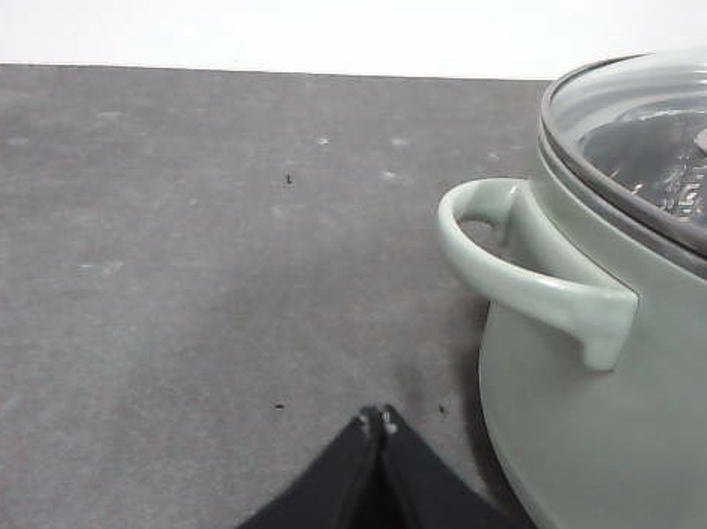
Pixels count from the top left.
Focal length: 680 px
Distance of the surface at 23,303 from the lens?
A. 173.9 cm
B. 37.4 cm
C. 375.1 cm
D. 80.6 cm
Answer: B
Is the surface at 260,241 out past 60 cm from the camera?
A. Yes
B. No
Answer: B
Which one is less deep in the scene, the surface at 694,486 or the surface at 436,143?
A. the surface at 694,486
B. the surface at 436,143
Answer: A
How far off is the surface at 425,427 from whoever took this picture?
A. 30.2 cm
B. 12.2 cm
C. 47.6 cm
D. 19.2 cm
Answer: A
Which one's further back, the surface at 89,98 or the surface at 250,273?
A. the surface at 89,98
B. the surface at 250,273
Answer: A
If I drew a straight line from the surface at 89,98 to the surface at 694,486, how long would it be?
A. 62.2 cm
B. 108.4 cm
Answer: A
